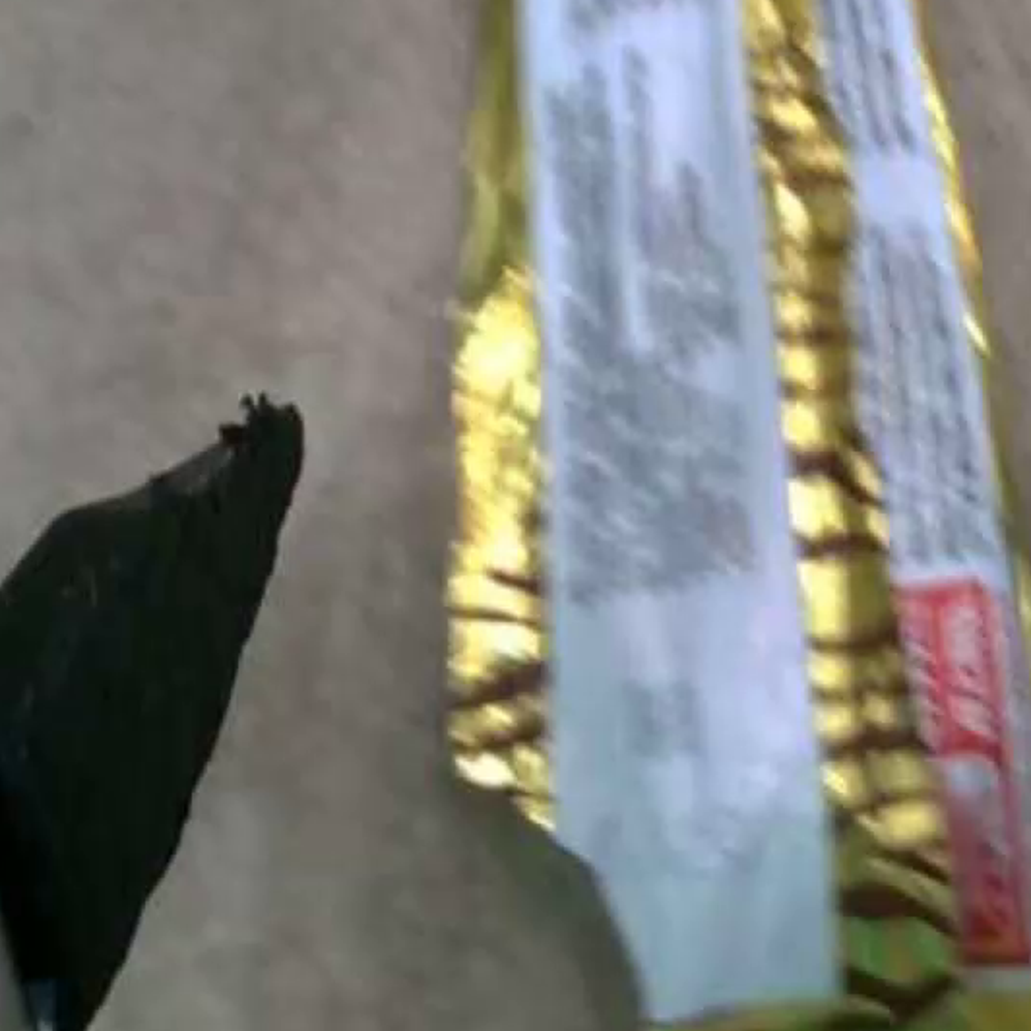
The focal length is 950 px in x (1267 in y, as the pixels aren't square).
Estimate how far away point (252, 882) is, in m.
0.137
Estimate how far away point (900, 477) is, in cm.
12.0
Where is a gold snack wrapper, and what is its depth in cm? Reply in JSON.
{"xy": [749, 646], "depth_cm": 11.3}
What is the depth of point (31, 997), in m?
0.075
